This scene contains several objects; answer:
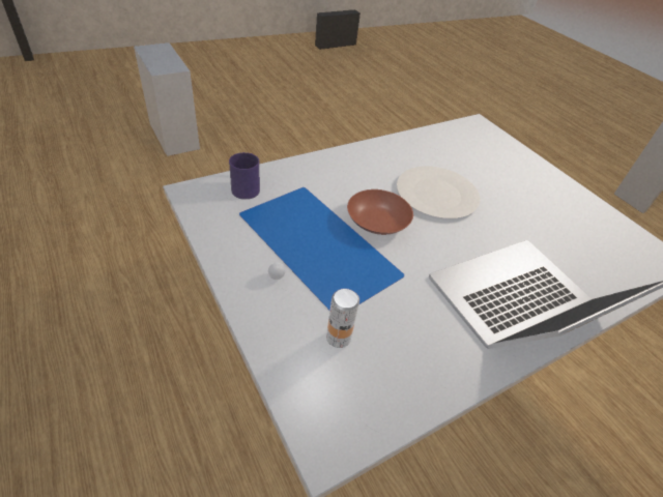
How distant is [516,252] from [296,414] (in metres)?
0.710

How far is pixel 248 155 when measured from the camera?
1226 mm

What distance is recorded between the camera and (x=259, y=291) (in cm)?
101.6

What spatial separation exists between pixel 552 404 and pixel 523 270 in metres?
0.978

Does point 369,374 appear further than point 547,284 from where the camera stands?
No

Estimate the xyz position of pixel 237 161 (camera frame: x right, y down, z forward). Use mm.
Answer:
(-255, -238, 1229)

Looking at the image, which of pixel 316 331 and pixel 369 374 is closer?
pixel 369 374

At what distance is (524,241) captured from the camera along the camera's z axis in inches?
47.43

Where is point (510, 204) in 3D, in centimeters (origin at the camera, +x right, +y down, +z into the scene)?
(52.9, -13.0, 133.6)

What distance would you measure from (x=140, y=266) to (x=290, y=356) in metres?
1.458

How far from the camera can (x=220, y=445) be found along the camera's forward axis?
1574mm

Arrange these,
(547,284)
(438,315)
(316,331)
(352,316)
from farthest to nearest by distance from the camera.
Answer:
(547,284), (438,315), (316,331), (352,316)

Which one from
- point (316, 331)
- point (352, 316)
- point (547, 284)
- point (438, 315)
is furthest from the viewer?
point (547, 284)

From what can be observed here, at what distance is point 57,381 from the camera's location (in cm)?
168.1

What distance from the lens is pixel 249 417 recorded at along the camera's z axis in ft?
5.424

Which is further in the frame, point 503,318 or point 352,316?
point 503,318

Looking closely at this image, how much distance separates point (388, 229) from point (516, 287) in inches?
13.58

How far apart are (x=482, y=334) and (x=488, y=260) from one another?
9.42 inches

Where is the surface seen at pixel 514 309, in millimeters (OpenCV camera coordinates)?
(419, 139, 1035)

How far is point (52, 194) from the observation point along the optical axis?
2404 millimetres

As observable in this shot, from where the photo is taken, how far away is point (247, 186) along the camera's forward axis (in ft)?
3.963

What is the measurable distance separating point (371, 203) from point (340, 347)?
47.6 cm

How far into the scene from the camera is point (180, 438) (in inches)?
62.14
